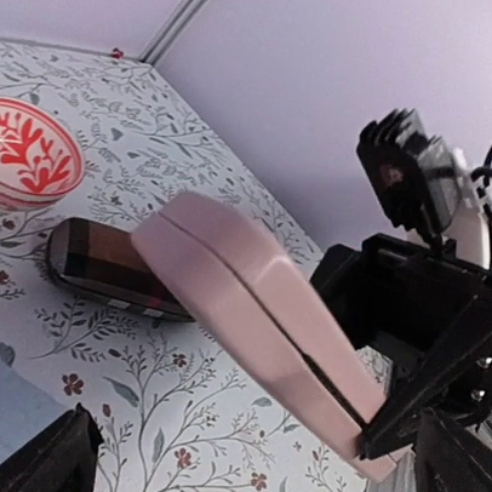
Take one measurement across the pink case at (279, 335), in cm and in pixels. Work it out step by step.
Real size ≈ 3.1 cm
Endpoints: (244, 368), (319, 299)
Size in the image = √((319 - 244)² + (368 - 299)²) = 102 px
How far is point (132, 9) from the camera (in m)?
0.653
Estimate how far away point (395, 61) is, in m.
0.655
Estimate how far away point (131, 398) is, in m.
0.275
